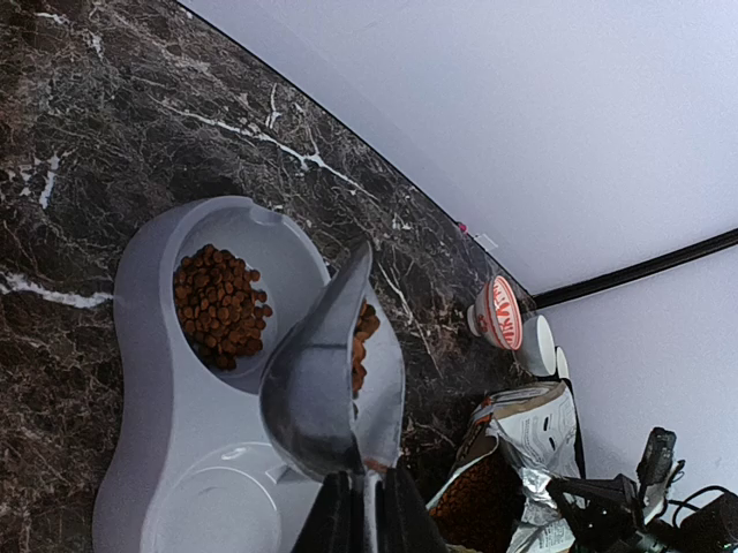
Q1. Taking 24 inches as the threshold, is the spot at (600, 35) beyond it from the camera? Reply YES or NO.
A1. NO

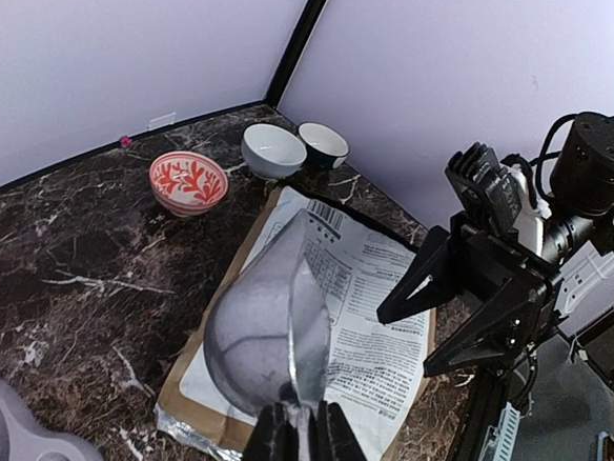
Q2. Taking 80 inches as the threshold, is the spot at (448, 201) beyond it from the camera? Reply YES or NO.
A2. NO

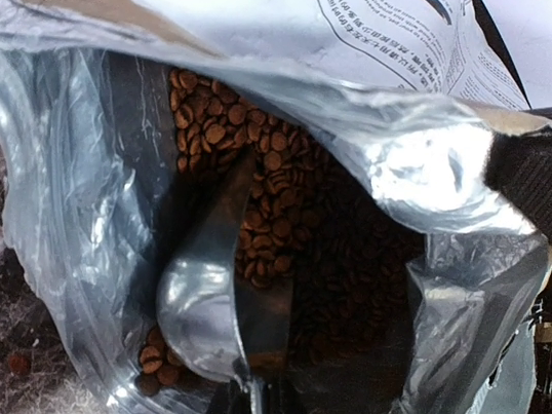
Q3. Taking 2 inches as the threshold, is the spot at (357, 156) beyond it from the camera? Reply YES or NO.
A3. YES

